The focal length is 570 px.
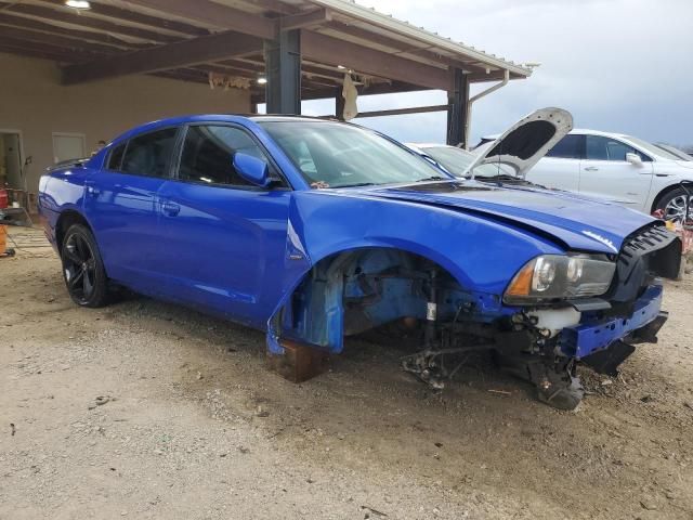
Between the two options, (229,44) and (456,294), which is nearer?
(456,294)

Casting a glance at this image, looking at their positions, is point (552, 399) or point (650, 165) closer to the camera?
point (552, 399)

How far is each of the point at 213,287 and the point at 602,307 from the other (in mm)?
2236

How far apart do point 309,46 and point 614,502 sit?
25.3 ft

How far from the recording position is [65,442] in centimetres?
269

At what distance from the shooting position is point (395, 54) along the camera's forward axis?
10.8 metres

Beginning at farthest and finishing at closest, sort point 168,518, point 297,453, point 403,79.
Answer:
point 403,79 → point 297,453 → point 168,518

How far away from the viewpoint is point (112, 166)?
4539 millimetres

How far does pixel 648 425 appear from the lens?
295cm

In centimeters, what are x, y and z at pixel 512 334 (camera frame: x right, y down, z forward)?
(75, 34, 258)

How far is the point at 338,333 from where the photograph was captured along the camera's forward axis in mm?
2957

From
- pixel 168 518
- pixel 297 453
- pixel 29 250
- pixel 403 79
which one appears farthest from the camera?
pixel 403 79

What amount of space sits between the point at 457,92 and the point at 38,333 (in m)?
10.4

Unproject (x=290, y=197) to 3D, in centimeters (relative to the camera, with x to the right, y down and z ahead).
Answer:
(-30, -34, 308)

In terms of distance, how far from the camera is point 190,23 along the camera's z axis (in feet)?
29.8

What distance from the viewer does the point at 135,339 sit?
4.08 metres

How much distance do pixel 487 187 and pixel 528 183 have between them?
1.50 metres

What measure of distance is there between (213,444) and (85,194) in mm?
2819

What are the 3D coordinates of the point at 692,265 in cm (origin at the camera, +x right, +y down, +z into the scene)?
(441, 8, 725)

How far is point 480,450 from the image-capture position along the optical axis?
2.68 meters

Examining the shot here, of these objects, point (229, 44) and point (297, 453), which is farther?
point (229, 44)

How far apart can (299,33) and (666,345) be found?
6301 mm

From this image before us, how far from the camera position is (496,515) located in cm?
221
